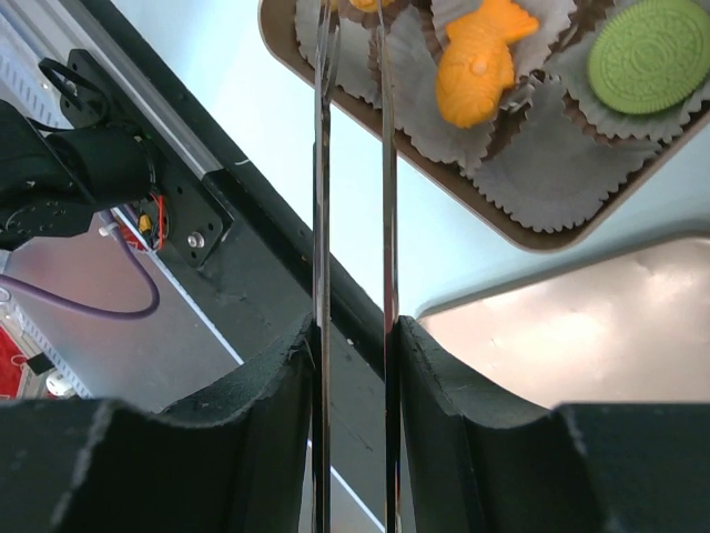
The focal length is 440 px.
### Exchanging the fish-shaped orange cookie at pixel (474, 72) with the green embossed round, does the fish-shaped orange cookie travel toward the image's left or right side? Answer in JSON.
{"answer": "right"}

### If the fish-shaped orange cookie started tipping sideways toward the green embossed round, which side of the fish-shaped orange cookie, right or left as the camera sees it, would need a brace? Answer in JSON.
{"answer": "right"}

